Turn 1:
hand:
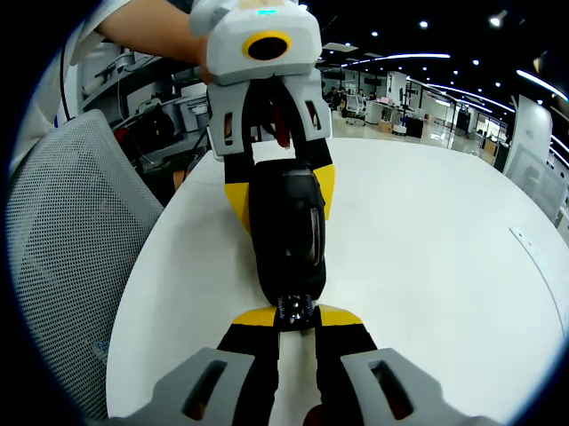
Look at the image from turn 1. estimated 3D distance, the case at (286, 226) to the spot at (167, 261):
14.2 cm.
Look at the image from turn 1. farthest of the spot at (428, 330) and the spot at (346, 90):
The spot at (346, 90).
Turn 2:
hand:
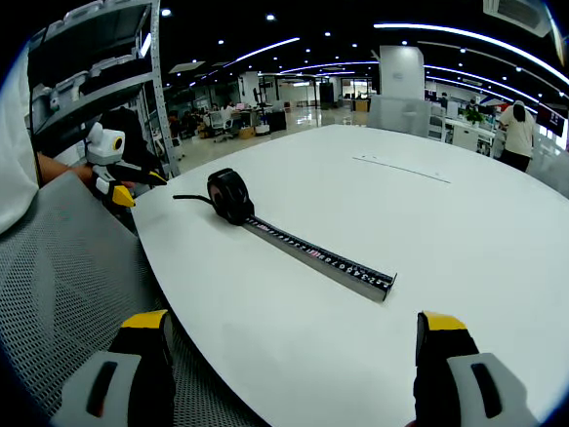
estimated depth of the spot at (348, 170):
51.0 cm.
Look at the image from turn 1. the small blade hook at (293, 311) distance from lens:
10.5 cm.
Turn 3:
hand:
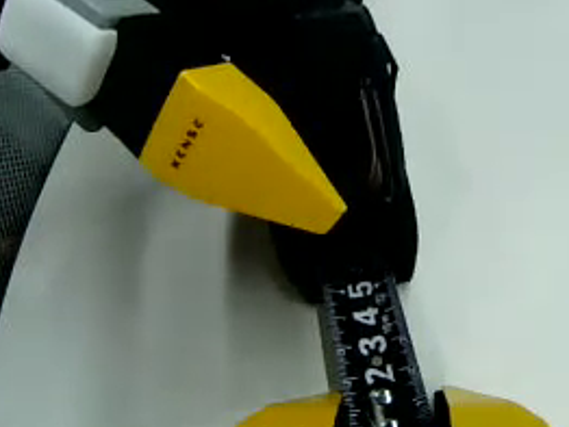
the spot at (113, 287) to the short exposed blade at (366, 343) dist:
11.6 cm.
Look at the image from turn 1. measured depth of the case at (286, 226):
10.3 cm.
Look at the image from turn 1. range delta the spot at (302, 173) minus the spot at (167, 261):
-5.1 cm.
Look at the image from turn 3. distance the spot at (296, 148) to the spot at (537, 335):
9.5 cm.
